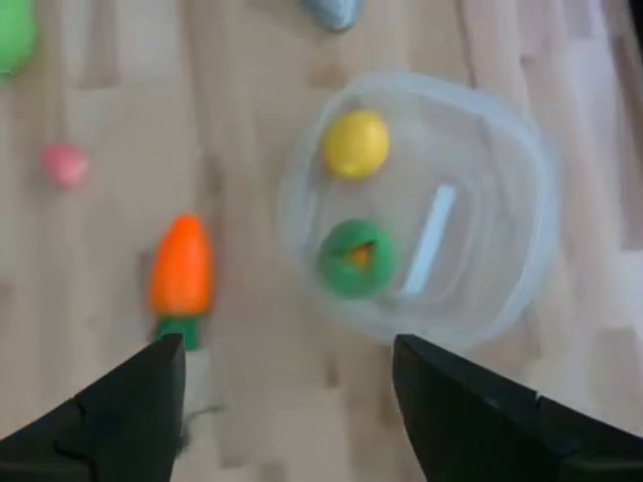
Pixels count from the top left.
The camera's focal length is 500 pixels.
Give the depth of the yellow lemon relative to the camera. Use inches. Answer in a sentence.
The yellow lemon is at a depth of 12.7 inches.
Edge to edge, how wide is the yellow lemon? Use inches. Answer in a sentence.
Measured across, the yellow lemon comes to 1.8 inches.
